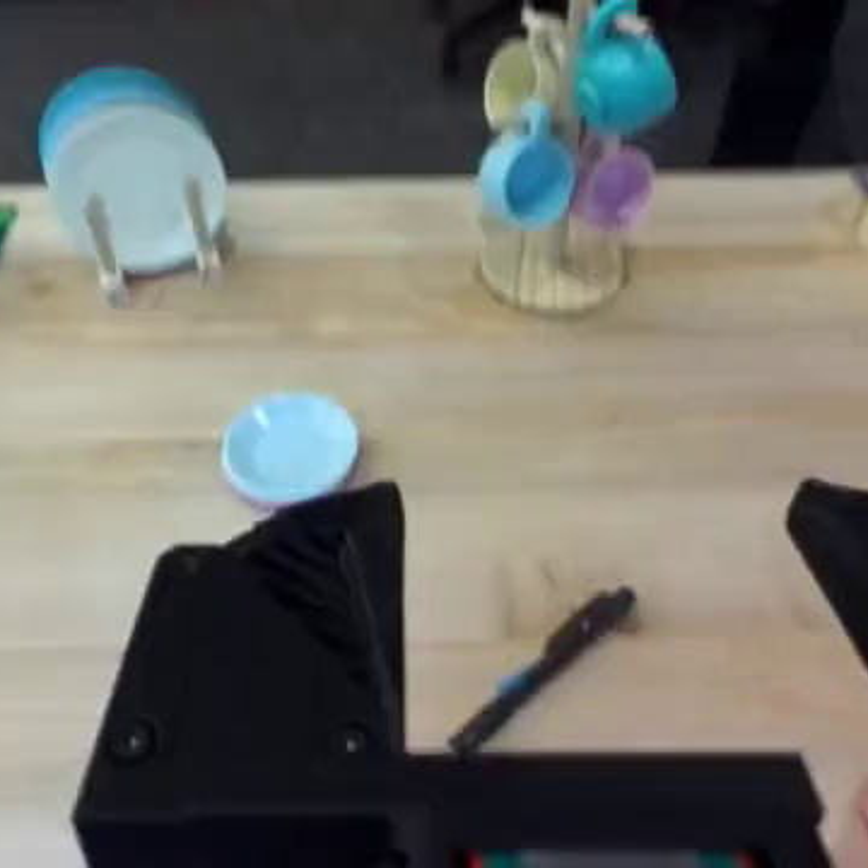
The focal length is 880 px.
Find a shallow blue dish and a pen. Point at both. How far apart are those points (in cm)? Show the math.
Shallow blue dish: pixel (290, 437), depth ~ 52.7 cm
Pen: pixel (601, 616), depth ~ 44.8 cm
Gap across the image ~ 19.2 cm
Depth gap = 52.7 - 44.8 = 7.9 cm
Straight-line distance = sqrt(gap across the image**2 + depth gap**2) = sqrt(19.2**2 + 7.9**2) = 20.8 cm
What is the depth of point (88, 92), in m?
0.57
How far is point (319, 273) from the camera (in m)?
0.64
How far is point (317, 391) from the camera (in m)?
0.56
